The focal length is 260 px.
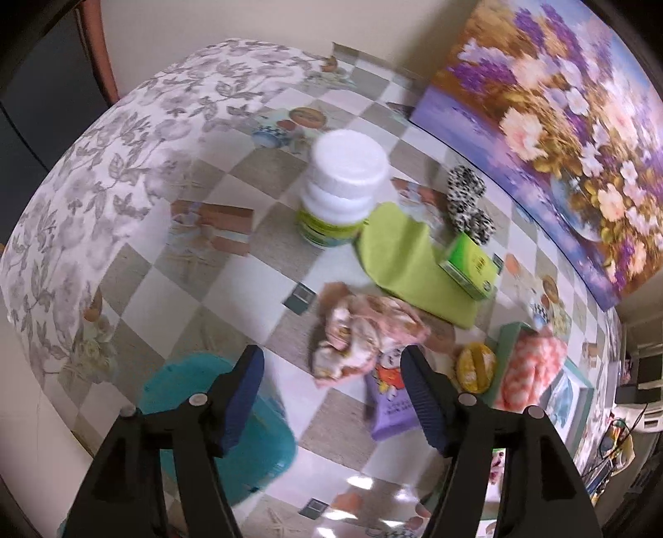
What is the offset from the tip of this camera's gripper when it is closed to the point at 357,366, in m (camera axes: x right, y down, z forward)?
(0.021, 0.029, 0.057)

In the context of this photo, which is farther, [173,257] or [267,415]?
[173,257]

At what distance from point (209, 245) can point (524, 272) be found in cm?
38.9

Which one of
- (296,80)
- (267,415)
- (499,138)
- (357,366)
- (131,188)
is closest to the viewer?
(267,415)

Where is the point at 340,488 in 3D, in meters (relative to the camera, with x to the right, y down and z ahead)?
(0.010, 0.188, 0.178)

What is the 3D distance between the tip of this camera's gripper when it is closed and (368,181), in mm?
100

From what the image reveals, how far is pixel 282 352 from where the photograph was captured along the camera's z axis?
0.673 ft

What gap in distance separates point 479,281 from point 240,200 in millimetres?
258

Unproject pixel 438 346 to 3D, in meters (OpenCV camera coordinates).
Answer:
(0.107, 0.061, 0.231)

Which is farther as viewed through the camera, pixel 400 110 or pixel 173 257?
pixel 400 110

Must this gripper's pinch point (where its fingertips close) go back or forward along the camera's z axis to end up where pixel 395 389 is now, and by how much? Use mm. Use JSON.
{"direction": "forward", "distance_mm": 65}

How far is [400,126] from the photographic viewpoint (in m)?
0.310

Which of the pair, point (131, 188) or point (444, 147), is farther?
point (444, 147)

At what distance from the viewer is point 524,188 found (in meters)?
0.291

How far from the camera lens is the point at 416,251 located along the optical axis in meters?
0.245

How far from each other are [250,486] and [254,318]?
13.7cm

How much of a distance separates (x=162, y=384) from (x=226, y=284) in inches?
4.59

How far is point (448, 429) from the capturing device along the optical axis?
0.065 m

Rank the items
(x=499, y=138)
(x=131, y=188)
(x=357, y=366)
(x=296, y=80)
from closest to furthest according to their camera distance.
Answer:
(x=357, y=366), (x=131, y=188), (x=499, y=138), (x=296, y=80)

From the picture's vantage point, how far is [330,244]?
0.706 feet

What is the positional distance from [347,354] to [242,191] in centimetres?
18.7

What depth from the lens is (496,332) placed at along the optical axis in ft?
0.808

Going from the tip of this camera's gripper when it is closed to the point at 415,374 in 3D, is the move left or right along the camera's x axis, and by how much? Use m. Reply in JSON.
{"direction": "right", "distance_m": 0.036}

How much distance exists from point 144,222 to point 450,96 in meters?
0.418

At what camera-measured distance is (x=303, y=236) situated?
0.235 meters

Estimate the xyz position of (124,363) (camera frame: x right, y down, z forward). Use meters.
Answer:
(-0.193, 0.075, 0.171)

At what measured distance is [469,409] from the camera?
68 millimetres
